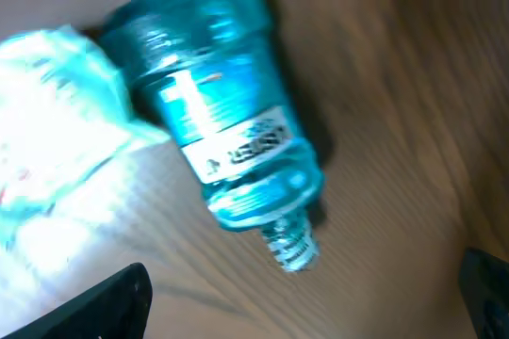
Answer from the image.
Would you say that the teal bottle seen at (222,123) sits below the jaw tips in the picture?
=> no
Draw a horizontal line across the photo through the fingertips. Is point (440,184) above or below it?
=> above
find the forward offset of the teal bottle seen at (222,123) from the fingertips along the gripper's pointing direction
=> approximately 8.3 cm
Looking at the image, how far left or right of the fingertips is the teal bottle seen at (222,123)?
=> 3.8 cm to the left
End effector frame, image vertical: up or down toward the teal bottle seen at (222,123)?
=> up
